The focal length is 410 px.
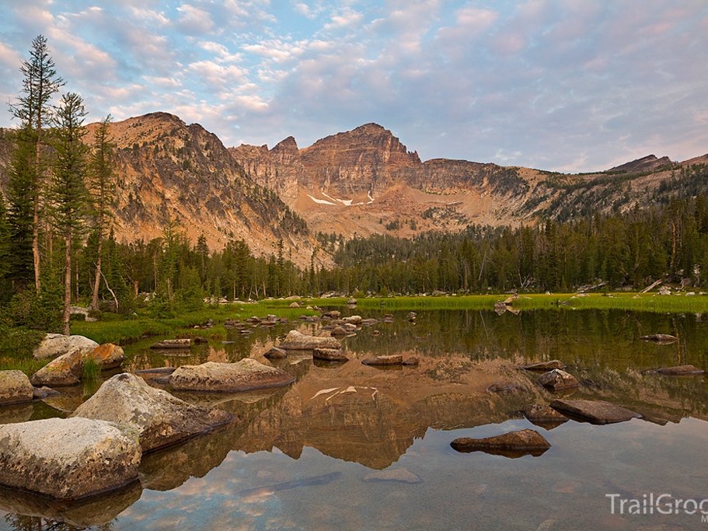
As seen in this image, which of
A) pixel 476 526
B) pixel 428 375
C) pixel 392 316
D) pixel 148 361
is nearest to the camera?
pixel 476 526

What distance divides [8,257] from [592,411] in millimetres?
45710

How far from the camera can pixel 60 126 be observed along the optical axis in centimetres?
3607

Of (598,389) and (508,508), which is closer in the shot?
(508,508)

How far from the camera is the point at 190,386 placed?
729 inches

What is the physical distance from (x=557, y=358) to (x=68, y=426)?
80.9 ft

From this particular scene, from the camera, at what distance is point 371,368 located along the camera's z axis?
2331 centimetres

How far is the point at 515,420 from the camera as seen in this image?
13552mm

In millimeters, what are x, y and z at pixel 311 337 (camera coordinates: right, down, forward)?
(-3395, 5776, 32405)

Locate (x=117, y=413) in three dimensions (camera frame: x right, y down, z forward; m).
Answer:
(-6.97, 4.39, 12.03)

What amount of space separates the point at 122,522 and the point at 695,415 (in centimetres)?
1681

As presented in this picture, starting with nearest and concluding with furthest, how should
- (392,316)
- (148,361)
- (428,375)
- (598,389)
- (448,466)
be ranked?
(448,466) → (598,389) → (428,375) → (148,361) → (392,316)

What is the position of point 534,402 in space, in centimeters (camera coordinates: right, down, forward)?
(692, 526, 1561)

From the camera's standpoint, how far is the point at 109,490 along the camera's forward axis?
910 cm

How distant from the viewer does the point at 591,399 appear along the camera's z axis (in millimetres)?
15892

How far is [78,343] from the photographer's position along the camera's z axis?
2409cm

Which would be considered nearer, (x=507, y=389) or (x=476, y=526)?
(x=476, y=526)

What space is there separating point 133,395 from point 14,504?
441cm

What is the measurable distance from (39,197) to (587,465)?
163 ft

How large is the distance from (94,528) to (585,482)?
33.0 ft

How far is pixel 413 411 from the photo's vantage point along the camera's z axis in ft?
48.5

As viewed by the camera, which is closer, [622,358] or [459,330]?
[622,358]

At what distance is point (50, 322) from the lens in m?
28.0
